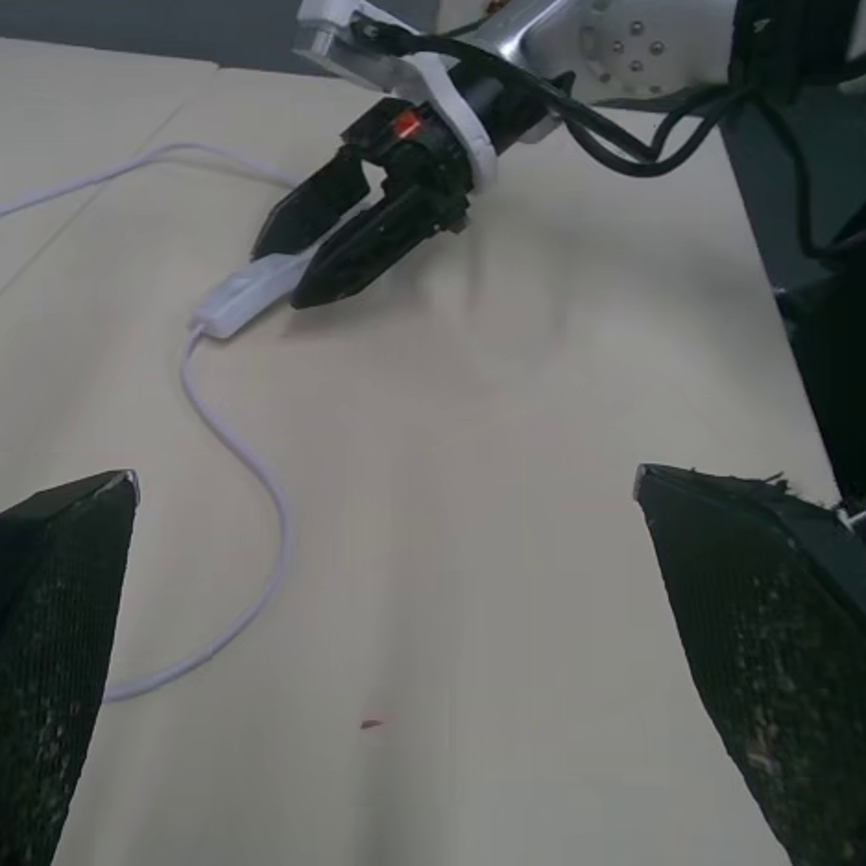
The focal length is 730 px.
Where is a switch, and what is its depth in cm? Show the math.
Position in the image: (237, 303)
Endpoints: (194, 333), (314, 244)
Span in pixels = √((314 - 194)² + (333 - 244)²) = 149 px
Real span ≈ 7.5 cm
Distance = focal length × real span / span in pixels = 730 × 7.5 / 149 = 36.7 cm
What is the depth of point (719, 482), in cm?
8.4
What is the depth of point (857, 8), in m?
0.270
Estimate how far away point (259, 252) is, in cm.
36.4
